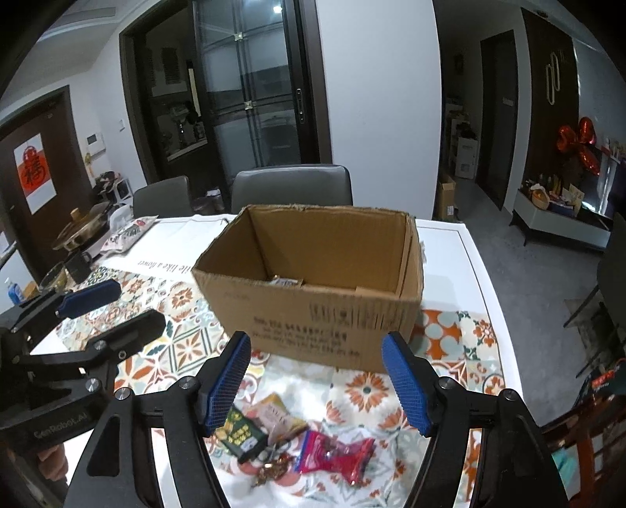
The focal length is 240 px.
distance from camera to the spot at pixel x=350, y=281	37.8 centimetres.
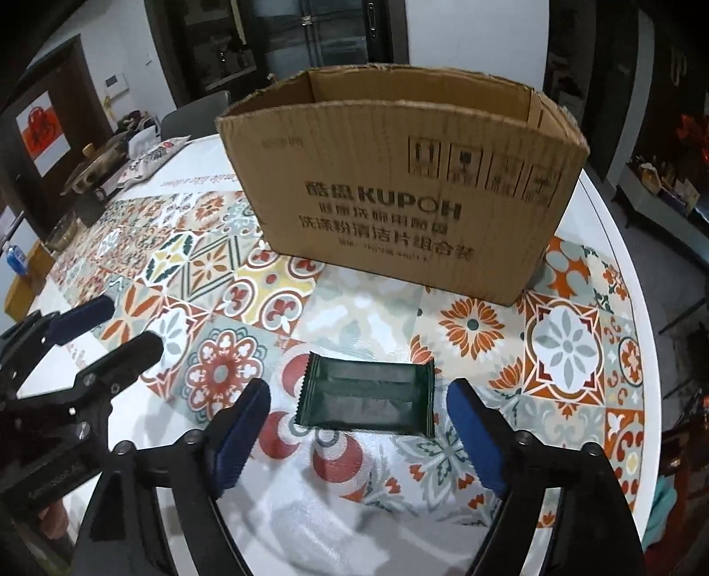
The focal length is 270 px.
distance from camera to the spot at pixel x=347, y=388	18.4 centimetres.
